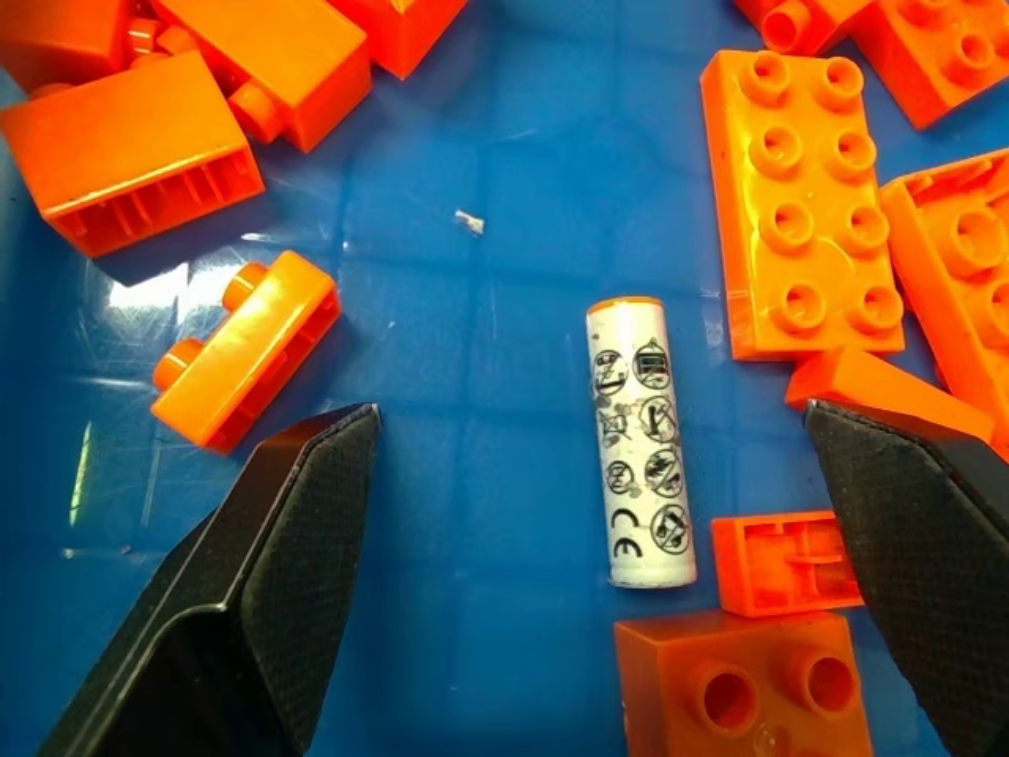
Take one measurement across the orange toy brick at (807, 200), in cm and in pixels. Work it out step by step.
Real size ≈ 3.2 cm
Edge pixels: (717, 211), (877, 193)
Apparent size = √((877 − 717)² + (211 − 193)²) = 161 px
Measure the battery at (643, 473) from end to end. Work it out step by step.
Real size ≈ 4.9 cm
Edge pixels: (626, 296), (655, 587)
Apparent size = √((655 − 626)² + (587 − 296)²) = 292 px
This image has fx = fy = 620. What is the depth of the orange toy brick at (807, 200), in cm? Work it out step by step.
Depth = focal length × real size / apparent size = 620 × 3.2 / 161 = 12.3 cm
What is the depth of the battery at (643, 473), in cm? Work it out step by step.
Depth = focal length × real size / apparent size = 620 × 4.9 / 292 = 10.4 cm
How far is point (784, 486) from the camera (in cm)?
11.5
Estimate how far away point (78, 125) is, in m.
0.09
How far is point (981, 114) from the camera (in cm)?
14.5
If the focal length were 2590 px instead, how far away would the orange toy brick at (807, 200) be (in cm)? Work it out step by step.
Depth = focal length × real size / apparent size = 2590 × 3.2 / 161 = 51.5 cm
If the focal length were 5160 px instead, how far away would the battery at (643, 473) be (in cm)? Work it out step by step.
Depth = focal length × real size / apparent size = 5160 × 4.9 / 292 = 86.6 cm
